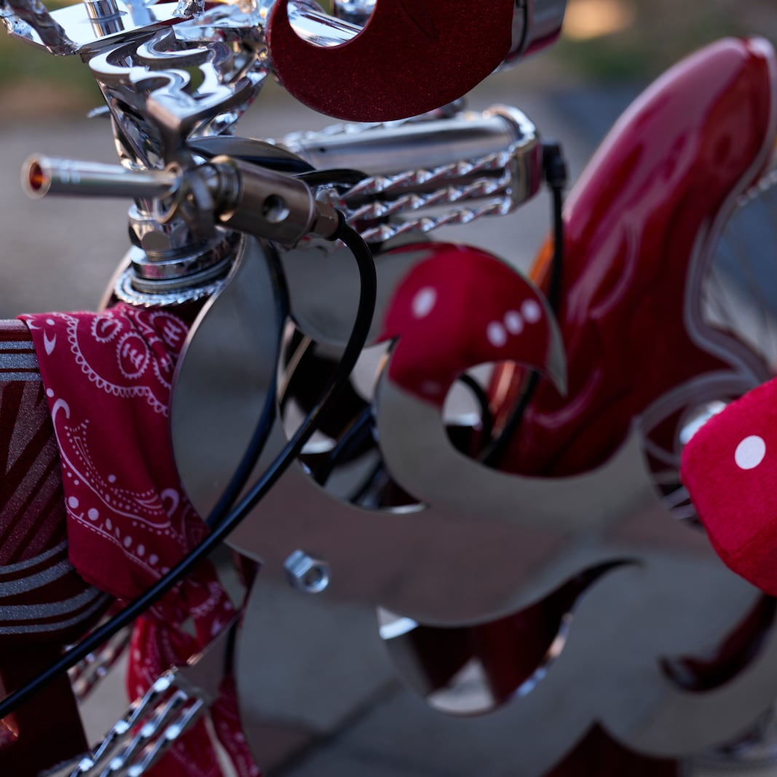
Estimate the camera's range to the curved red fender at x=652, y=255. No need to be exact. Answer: 79 cm.
